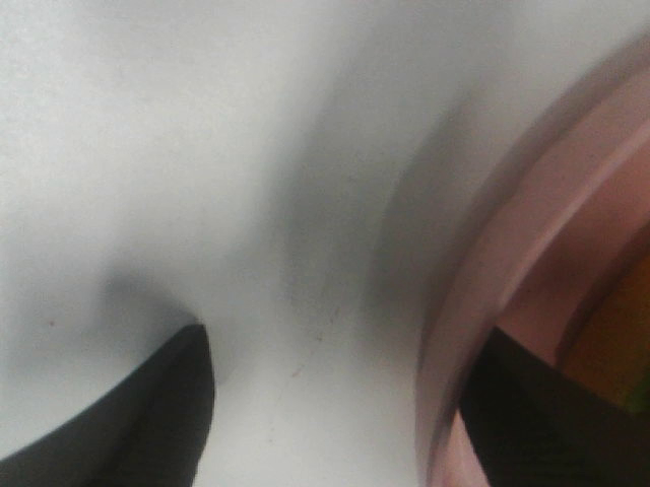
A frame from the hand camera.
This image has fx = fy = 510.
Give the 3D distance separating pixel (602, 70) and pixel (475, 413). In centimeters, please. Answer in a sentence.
A string stretched from pixel (602, 70) to pixel (475, 413) would measure 8.1 centimeters.
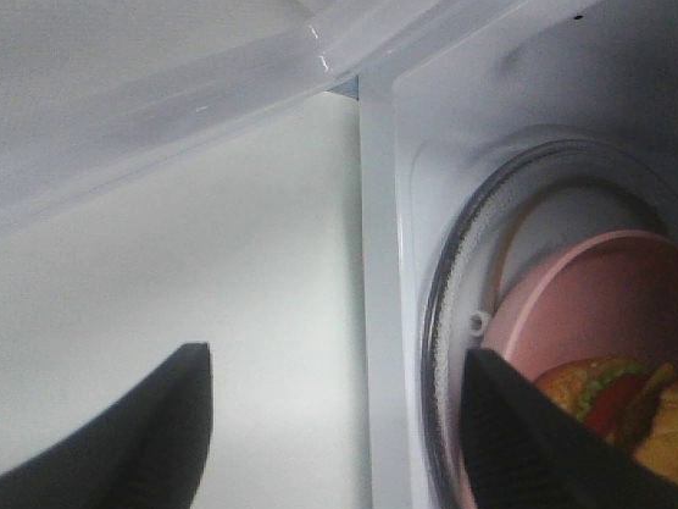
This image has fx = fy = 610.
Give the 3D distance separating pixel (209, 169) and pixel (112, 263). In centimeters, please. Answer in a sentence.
A string stretched from pixel (209, 169) to pixel (112, 263) would measure 5.9 centimeters.
